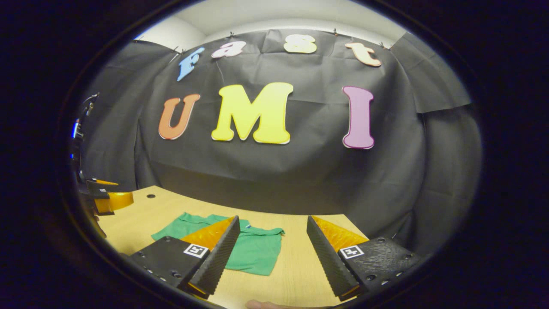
Measured from the camera, point column 238, row 251 is 29.6 centimeters away.
The camera's distance to point column 260, row 74 is greater than its distance to point column 238, row 243 by 22.9 centimeters.
The distance between the lens and point column 279, row 179 is 54.0 centimeters.
Along the camera's viewing axis, point column 251, row 136 is 54.9 centimeters out.
The camera is separated from point column 370, row 123 by 45.2 centimeters.
Looking through the camera, point column 336, row 79 is about 51.2 centimeters away.
